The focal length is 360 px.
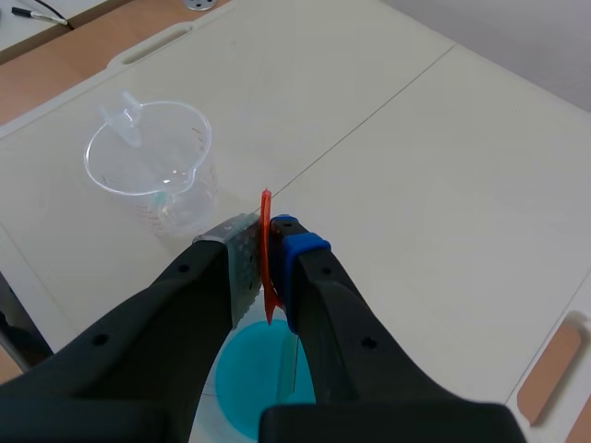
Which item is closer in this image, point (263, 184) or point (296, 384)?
point (296, 384)

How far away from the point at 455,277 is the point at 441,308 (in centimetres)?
3.3

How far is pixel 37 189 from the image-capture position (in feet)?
1.155

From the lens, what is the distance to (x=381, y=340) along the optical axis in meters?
0.066

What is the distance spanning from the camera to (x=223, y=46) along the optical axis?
1.496ft

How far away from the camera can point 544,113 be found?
40.9cm

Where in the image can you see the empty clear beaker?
(152,157)

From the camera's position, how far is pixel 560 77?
522 mm

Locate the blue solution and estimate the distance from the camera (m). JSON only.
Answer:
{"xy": [263, 374], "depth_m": 0.264}

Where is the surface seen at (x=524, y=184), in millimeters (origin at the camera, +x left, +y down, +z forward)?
(-229, -36, 366)

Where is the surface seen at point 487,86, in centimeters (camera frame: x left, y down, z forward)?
(-22.3, -16.0, 42.8)

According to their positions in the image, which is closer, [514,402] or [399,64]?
[514,402]

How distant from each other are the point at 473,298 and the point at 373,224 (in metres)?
0.108

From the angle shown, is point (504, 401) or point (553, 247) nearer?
point (504, 401)

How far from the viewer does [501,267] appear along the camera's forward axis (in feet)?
1.067

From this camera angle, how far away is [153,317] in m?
0.070

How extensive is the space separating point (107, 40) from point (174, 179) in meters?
0.636

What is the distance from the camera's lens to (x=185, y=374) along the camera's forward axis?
0.082 metres

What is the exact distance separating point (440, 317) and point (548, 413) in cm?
10.9
